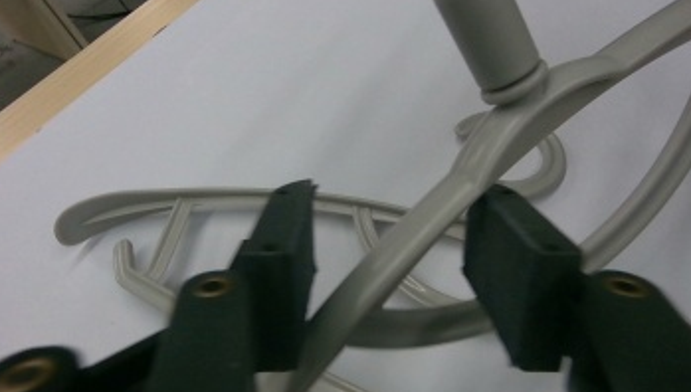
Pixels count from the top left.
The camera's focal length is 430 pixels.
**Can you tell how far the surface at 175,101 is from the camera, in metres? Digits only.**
0.32

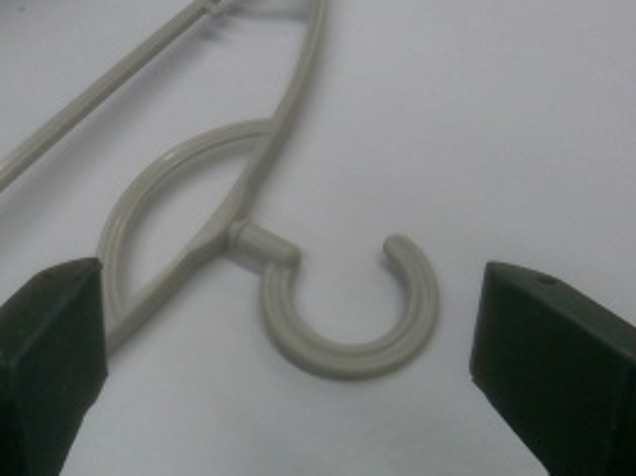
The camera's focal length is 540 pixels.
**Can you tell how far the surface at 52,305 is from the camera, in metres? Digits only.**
0.07

